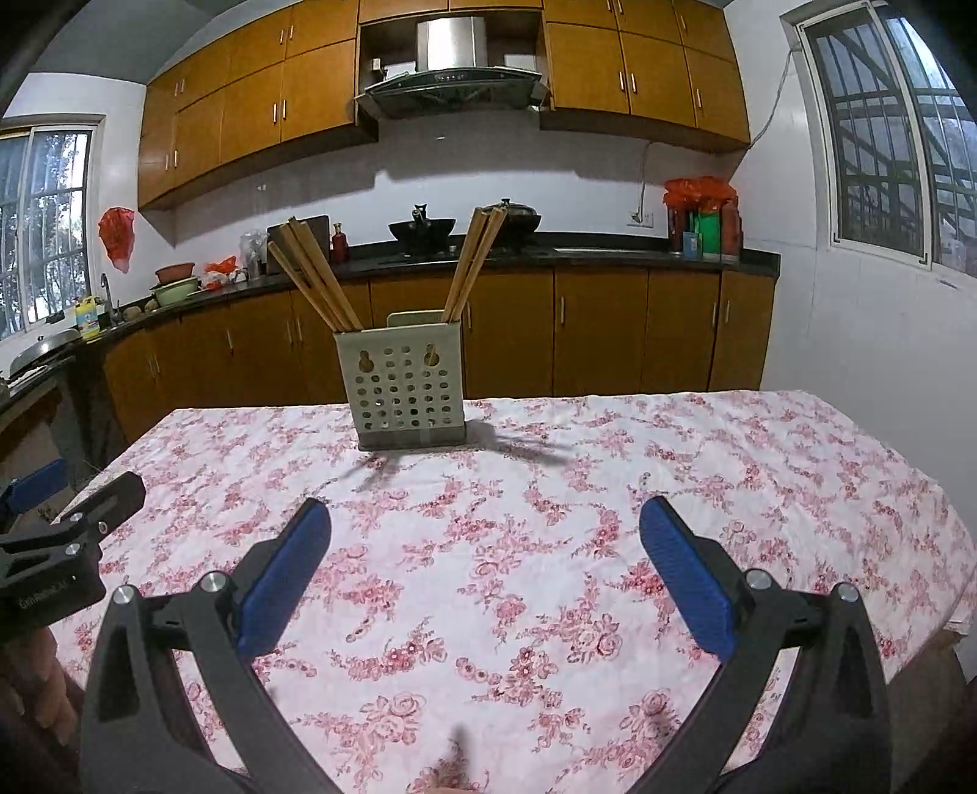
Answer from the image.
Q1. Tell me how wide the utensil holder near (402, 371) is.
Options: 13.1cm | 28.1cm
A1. 13.1cm

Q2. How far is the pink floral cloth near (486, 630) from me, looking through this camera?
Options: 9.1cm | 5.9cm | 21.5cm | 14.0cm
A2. 21.5cm

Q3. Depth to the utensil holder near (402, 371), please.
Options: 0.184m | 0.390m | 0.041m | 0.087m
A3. 0.390m

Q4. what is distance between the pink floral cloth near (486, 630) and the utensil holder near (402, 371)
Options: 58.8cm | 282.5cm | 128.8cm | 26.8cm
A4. 26.8cm

